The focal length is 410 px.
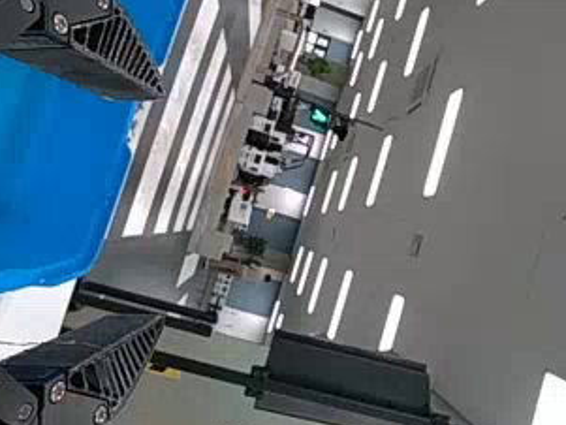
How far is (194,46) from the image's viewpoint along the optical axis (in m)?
3.376

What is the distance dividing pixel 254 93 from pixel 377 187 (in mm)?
2645

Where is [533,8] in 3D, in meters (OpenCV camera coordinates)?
(2.148, -1.757, 3.307)

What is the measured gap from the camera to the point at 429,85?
5.345m

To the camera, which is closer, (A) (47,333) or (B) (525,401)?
(A) (47,333)

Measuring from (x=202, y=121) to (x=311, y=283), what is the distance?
17.335 ft

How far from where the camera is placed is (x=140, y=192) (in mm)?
3176

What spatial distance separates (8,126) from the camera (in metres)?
0.333

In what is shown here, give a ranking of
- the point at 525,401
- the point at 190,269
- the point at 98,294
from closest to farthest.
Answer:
the point at 525,401, the point at 98,294, the point at 190,269

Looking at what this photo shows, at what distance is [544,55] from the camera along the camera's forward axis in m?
2.952

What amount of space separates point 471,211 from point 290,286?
766.7 cm

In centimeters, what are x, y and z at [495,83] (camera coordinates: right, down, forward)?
(195.3, -118.6, 358.5)

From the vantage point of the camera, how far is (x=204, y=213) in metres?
6.640

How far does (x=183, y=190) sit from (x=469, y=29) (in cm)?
380.0

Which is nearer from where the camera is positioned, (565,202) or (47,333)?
(47,333)

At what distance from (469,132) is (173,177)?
2913 mm

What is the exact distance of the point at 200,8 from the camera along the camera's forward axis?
3213 mm

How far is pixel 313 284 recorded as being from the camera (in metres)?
8.694

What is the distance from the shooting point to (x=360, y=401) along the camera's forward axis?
1630mm

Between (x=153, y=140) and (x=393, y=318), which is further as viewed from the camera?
(x=393, y=318)

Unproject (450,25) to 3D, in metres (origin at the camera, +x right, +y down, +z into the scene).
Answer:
(2.258, -2.528, 5.285)

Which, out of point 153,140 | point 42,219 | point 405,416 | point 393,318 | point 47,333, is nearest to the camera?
point 42,219

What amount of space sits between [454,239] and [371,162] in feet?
12.548
